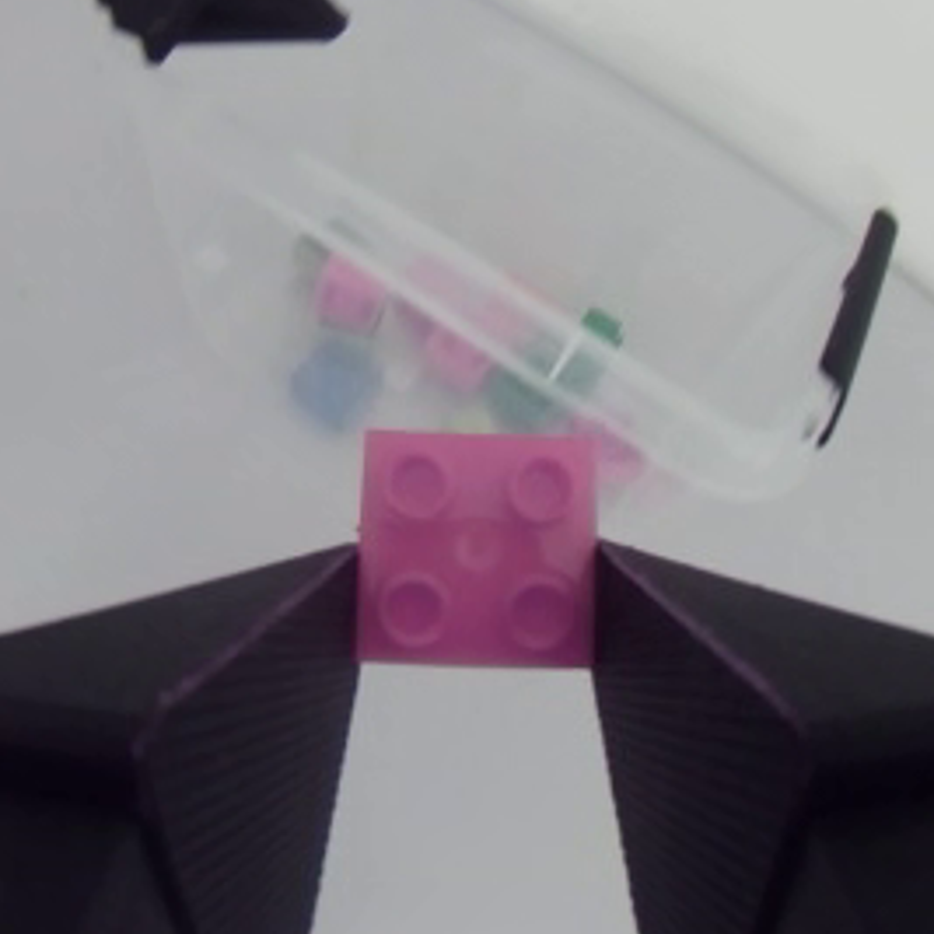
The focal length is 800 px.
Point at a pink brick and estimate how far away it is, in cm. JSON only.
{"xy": [487, 540], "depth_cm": 10.0}
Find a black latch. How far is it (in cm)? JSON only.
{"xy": [848, 320], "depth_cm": 23.2}
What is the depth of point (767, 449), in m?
0.199
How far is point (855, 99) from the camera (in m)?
0.522
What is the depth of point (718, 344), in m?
0.467
